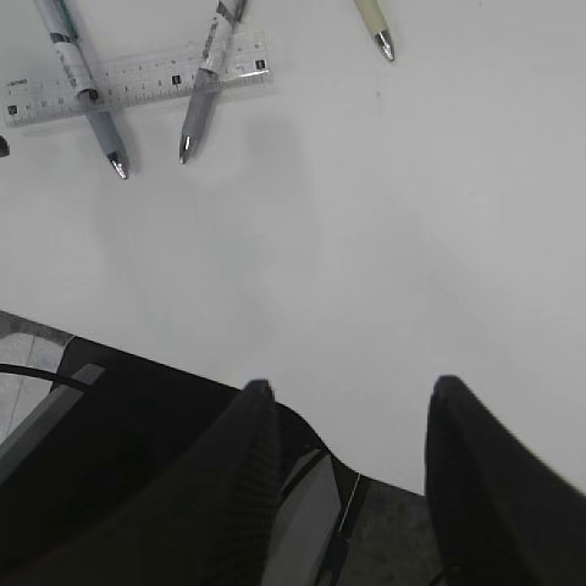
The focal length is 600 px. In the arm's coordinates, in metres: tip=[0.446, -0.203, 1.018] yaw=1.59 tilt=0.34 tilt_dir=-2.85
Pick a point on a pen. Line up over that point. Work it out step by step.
Pen: pixel (76, 61)
Spot straight below the gripper: (376, 272)
Gap right in the picture ≈ -0.177 m
Gap up in the picture ≈ 0.122 m
Picture right, in the arm's axes = (cos(yaw), sin(yaw)) = (cos(1.59), sin(1.59)) = (-0.019, 1.000)
Picture up, in the arm's axes = (-sin(yaw), cos(yaw)) = (-1.000, -0.019)
Move = gap right * picture right + gap up * picture up = -0.177 * (-0.019, 1.000) + 0.122 * (-1.000, -0.019) = (-0.119, -0.179) m
Goal = tip + move = (0.446, -0.203) + (-0.119, -0.179) = (0.327, -0.382) m
Distance to move = sqrt((-0.119)^2 + (-0.179)^2) = 0.215 m
Lined up to begin with (within 0.02 m)? 0.215 >= 0.02, so no
